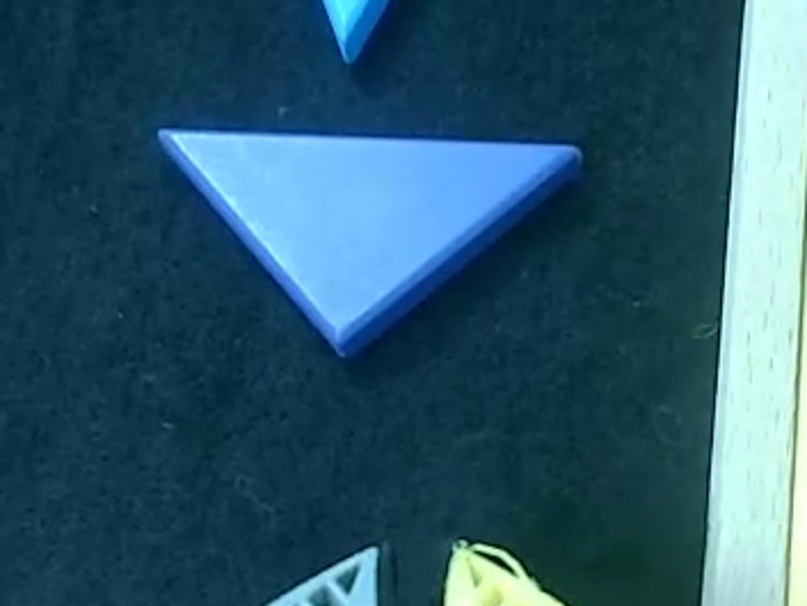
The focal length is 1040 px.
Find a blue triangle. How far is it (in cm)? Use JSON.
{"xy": [360, 222], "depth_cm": 15.4}
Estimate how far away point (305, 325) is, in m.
0.160
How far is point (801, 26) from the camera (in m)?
0.162
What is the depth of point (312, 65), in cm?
17.1
